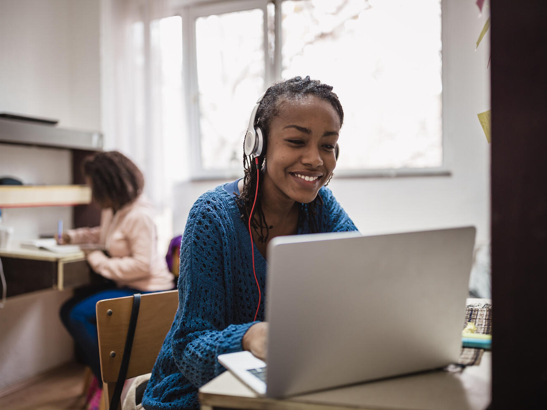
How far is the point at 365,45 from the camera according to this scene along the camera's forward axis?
3.02 meters

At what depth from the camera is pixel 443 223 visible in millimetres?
2908

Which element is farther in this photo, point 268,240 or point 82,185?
point 82,185

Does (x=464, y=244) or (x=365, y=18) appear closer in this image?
(x=464, y=244)

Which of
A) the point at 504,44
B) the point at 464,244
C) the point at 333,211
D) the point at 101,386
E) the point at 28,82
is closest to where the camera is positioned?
the point at 504,44

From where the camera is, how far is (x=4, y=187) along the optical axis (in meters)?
2.37

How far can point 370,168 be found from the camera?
3.06 meters

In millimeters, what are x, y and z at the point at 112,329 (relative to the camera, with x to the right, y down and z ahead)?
(-395, 305, 1167)

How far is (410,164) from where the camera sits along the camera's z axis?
9.88ft

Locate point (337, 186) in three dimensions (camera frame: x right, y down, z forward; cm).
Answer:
(42, -12, 310)

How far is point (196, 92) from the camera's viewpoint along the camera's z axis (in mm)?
3382

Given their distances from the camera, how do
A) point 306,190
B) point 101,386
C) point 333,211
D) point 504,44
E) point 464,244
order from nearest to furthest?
point 504,44 → point 464,244 → point 306,190 → point 333,211 → point 101,386

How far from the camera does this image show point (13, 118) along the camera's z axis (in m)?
2.29

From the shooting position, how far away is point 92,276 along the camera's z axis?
7.90ft

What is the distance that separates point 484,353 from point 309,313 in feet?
1.25

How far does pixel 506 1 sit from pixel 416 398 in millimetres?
512

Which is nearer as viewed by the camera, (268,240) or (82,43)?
(268,240)

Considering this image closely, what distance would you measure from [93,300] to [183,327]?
1617mm

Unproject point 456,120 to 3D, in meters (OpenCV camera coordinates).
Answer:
(1.11, -0.51, 2.87)

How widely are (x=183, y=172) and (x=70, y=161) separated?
722 mm

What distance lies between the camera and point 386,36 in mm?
2979

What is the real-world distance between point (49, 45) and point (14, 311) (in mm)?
1578

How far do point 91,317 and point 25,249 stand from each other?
524 mm
